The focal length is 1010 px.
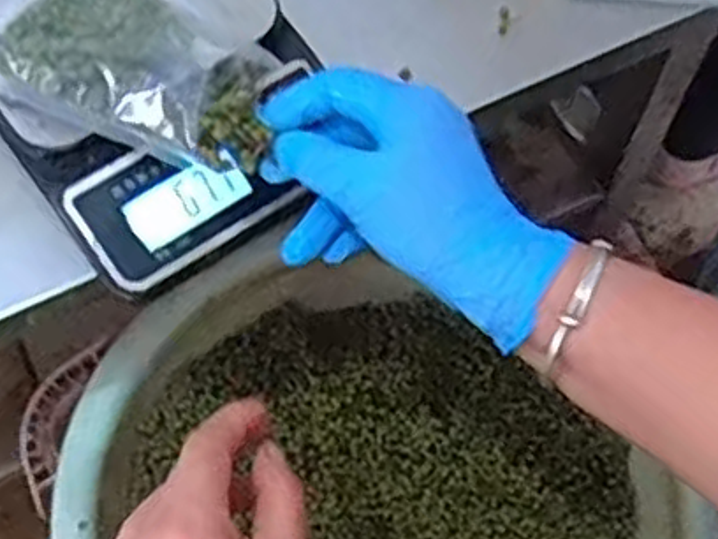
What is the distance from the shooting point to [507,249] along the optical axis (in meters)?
0.400

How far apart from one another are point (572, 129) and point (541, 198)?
222mm

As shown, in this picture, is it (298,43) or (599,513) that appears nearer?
(298,43)

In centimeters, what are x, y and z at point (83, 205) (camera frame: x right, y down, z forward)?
(-13.3, -3.0, 49.9)

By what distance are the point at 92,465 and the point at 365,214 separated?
0.265 m

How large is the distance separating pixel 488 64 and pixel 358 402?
234 millimetres

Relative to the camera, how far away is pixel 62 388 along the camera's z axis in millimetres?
620

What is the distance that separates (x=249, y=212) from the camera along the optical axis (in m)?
0.514

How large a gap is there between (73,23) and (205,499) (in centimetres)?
24.0

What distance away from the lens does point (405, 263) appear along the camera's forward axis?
0.414m

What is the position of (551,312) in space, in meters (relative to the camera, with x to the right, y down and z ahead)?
(0.076, 0.017, 0.394)

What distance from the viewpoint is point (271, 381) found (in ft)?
2.157

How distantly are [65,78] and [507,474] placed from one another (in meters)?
0.371

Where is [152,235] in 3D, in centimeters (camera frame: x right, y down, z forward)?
(-10.2, -1.6, 50.9)

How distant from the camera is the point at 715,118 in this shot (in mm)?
1283

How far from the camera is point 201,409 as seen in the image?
64.9 centimetres

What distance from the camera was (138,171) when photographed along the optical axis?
0.507 m

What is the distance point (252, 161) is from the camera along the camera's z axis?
46.6 centimetres

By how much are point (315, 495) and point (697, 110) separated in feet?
2.875
